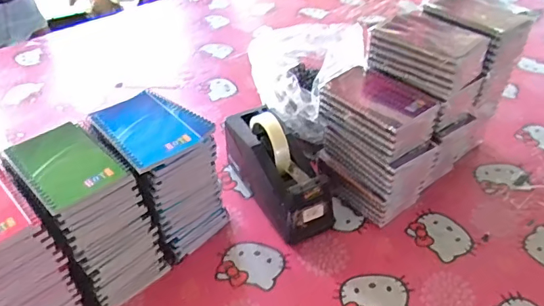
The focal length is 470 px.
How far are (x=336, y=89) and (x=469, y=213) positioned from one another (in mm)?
261

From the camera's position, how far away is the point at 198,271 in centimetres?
60.0

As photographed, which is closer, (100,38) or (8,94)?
(8,94)

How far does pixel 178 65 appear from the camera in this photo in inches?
39.75

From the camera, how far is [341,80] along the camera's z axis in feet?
2.188

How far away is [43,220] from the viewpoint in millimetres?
452

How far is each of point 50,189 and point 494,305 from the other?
20.50 inches

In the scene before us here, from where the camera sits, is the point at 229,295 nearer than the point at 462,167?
Yes

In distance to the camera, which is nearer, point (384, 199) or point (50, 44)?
point (384, 199)

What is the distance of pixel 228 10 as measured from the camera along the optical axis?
1283 mm

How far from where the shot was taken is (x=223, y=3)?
130.9cm

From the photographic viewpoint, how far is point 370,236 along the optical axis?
64.8 cm

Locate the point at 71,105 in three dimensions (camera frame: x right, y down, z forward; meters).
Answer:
(-0.382, -0.091, 0.897)

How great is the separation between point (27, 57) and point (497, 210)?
38.99 inches

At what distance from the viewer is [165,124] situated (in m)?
0.555

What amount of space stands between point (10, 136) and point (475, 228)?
2.564 feet

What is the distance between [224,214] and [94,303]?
198mm

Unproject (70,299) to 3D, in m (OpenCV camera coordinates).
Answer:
(-0.219, 0.159, 0.512)

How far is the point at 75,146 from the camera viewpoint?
0.529m

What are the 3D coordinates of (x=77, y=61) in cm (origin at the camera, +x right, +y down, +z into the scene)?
(-42.5, -20.0, 102.5)

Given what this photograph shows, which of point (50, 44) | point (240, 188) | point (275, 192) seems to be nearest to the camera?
point (275, 192)

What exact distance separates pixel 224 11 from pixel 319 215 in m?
0.818

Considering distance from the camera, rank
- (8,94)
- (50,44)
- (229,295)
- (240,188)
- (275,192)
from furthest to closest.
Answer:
(50,44), (8,94), (240,188), (275,192), (229,295)
